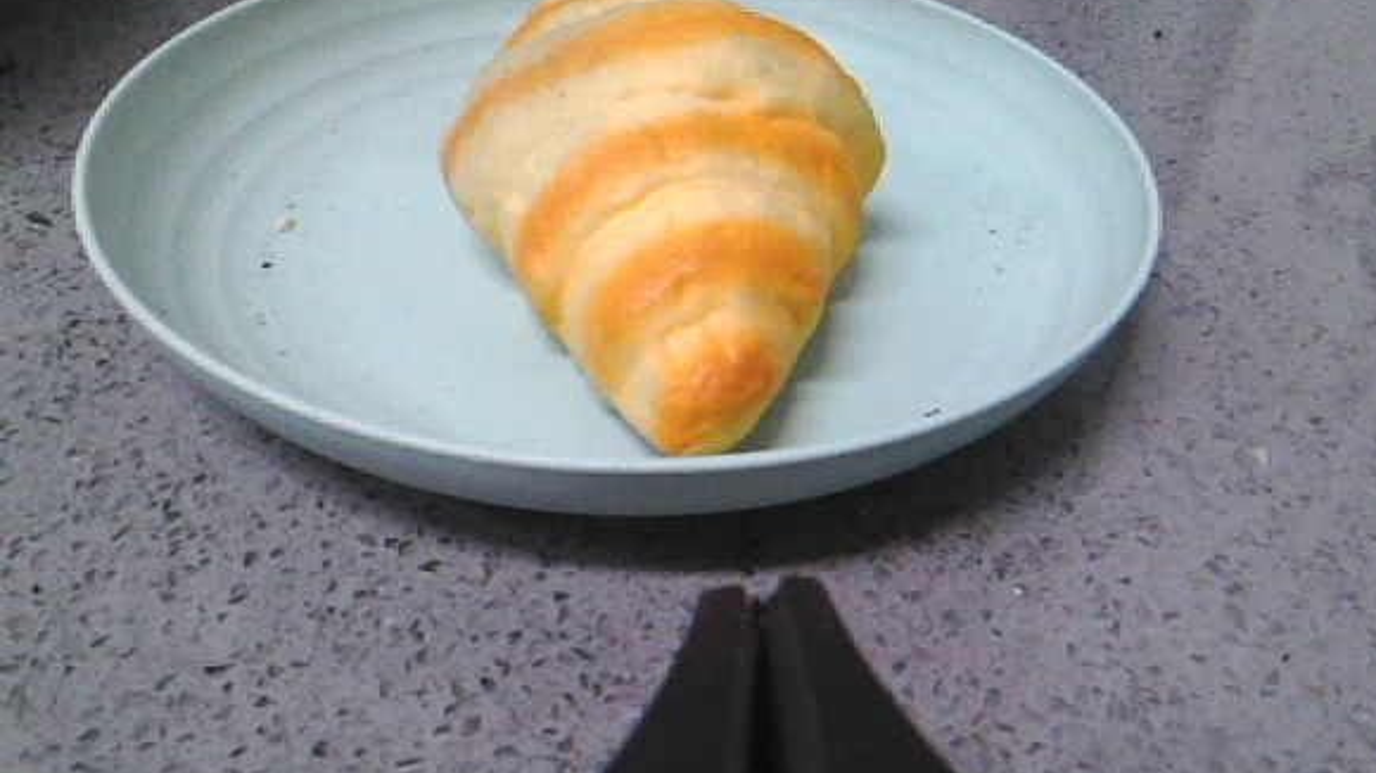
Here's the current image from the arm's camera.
> How far does the camera sit from the bread @ (665, 205) in meters?
Around 0.192 m
> How far from the camera would you say the pale green plate @ (997, 311) is in meters?
Around 0.232 m
> I'm about to grab the bread @ (665, 205). How wide is it in meters?
Around 0.080 m
> how far is it the pale green plate @ (997, 311) to the bread @ (665, 205)
Give it in meters.
Around 0.076 m
